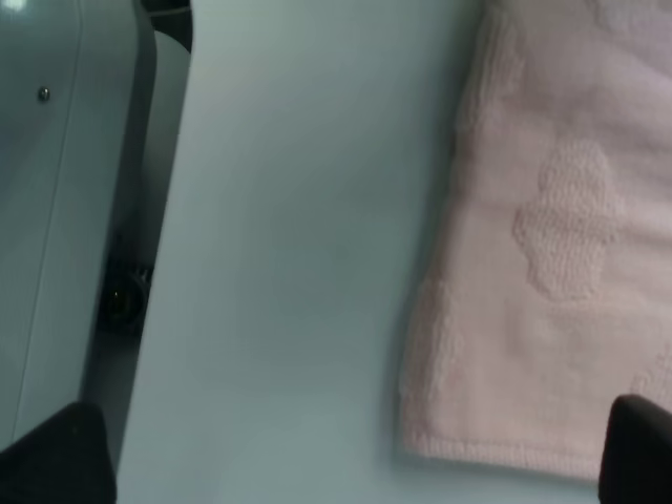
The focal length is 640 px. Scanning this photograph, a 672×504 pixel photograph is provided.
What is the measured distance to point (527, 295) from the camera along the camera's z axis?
20.0 cm

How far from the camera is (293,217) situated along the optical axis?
0.210 meters

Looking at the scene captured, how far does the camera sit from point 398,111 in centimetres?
20.7

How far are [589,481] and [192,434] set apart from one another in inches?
5.13

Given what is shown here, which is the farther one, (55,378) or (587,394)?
(55,378)

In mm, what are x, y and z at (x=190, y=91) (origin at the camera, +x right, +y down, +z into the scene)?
(-49, -53, 211)

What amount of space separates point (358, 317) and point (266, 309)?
0.101 ft

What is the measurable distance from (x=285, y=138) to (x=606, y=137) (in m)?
0.101

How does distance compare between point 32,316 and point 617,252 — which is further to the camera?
point 32,316

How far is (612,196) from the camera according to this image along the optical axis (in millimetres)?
201

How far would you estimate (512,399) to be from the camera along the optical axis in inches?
7.93

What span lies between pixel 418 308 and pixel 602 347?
2.30 inches

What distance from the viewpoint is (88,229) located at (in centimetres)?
38.5

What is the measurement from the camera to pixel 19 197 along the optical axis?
38.5 cm

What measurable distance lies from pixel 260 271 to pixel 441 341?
0.063m

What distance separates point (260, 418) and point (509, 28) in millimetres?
146

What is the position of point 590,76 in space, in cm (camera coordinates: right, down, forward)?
(7.7, -5.5, 19.9)

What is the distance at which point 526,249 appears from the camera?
0.654 ft

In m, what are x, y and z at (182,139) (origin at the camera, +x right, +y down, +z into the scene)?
(-0.052, -0.038, 0.212)

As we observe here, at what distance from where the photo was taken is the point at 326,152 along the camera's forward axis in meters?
0.209
